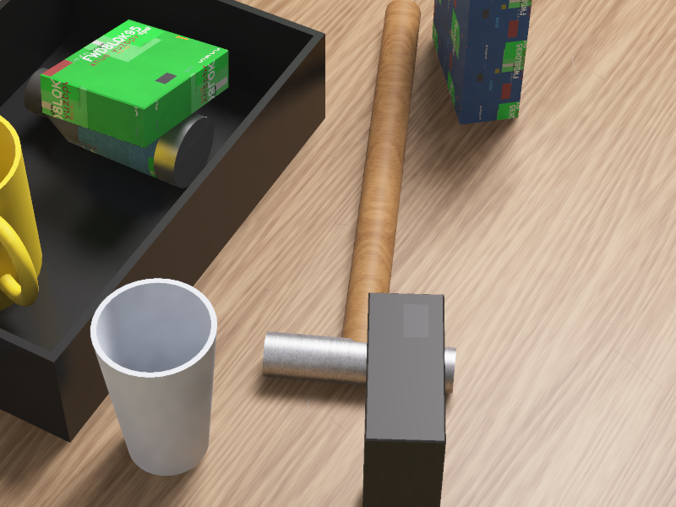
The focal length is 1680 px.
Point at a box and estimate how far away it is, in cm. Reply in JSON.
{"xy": [405, 400], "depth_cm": 76.4}
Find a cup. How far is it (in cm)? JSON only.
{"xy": [155, 343], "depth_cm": 92.3}
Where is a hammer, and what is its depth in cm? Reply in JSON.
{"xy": [370, 222], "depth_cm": 102.8}
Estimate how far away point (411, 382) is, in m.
0.771
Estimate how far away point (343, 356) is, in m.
0.960
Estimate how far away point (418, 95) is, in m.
1.139
